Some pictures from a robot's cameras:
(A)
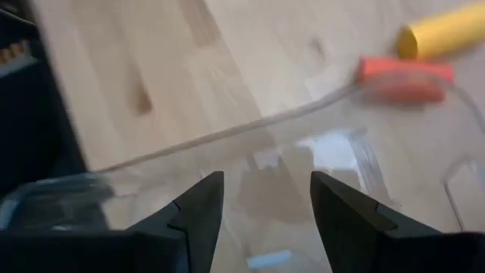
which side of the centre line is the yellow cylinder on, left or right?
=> right
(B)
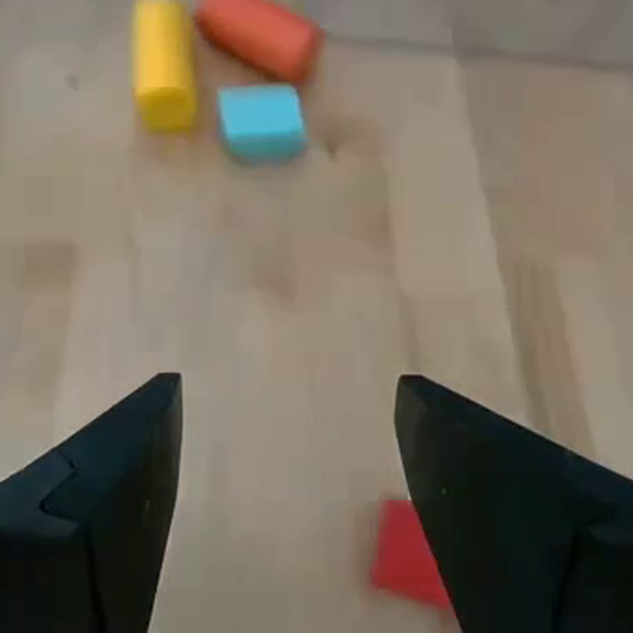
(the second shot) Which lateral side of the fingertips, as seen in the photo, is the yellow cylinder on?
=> left
